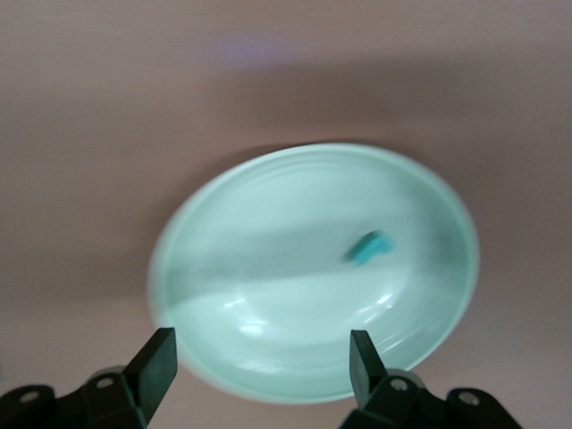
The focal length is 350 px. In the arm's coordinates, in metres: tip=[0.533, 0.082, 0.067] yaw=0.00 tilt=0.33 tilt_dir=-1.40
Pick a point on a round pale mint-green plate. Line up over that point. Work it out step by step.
Round pale mint-green plate: at (255, 281)
Where the gripper would land: (264, 261)
Gap right in the picture ≈ -0.007 m
Gap up in the picture ≈ -0.016 m
Picture right, in the arm's axes = (cos(yaw), sin(yaw)) = (cos(0.00), sin(0.00)) = (1.000, 0.000)
Picture up, in the arm's axes = (-sin(yaw), cos(yaw)) = (0.000, 1.000)
Move = gap right · picture right + gap up · picture up = -0.007 · (1.000, 0.000) + (-0.016) · (0.000, 1.000) = (-0.007, -0.016) m
Goal = tip + move = (0.533, 0.082) + (-0.007, -0.016) = (0.526, 0.066) m
Distance to move = √((-0.007)² + (-0.016)²) = 0.017 m
Lined up before moving (within 0.02 m)? 0.017 < 0.02, so yes
